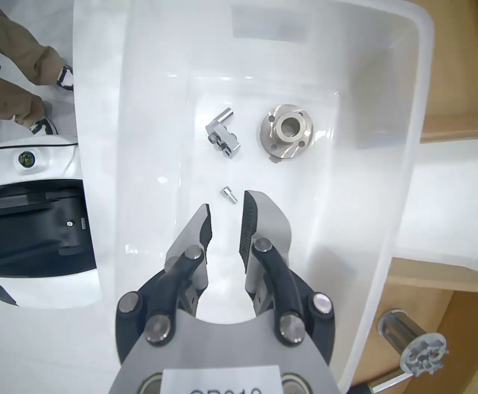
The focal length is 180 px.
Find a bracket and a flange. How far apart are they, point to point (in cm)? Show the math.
Bracket: at (223, 135), depth ≈ 19.6 cm
Flange: at (286, 131), depth ≈ 19.4 cm
Offset across the image ≈ 7.0 cm
Depth offset = 19.6 − 19.4 = 0.2 cm
Distance = √(offset across the image² + depth offset²) = √(7.0² + 0.2²) = 7.0 cm
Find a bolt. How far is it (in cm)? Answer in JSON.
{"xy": [228, 195], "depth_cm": 21.5}
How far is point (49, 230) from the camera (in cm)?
53.3
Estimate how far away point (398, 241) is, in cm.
21.3
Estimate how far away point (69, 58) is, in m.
0.790
